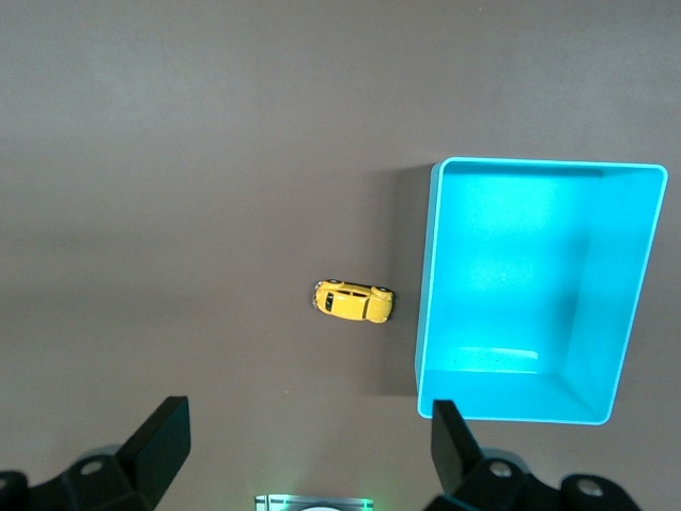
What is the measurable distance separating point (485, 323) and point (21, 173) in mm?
666

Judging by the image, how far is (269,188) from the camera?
1.788 ft

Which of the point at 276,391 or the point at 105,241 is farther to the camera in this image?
the point at 276,391

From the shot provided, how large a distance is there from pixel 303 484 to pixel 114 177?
0.549 m

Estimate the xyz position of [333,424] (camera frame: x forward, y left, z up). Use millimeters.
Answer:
(639, 12, -263)

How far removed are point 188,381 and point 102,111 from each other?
395mm

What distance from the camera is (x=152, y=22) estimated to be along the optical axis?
49.6cm

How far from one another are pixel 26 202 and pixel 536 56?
68.7cm

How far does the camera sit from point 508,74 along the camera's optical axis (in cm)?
49.9

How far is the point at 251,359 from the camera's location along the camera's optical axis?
61.3cm

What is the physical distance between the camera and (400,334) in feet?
1.955

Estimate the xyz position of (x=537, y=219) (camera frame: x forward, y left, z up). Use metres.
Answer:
(0.545, -0.261, 0.048)

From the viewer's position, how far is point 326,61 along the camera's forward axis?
50.2 cm

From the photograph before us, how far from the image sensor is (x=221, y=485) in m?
0.677

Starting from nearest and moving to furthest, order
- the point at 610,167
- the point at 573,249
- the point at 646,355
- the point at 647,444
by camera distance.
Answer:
the point at 610,167 → the point at 573,249 → the point at 646,355 → the point at 647,444

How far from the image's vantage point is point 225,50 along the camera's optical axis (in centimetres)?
50.2

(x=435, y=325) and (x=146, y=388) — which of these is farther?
(x=146, y=388)

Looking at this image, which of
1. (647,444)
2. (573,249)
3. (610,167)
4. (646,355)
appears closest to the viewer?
(610,167)

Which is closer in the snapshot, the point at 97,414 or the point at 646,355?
the point at 646,355

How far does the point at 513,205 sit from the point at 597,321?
0.185m

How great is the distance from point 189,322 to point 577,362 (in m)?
0.552

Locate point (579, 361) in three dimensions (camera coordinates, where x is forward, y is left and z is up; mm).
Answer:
(566, -331, -147)

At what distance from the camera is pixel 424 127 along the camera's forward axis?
51.9cm
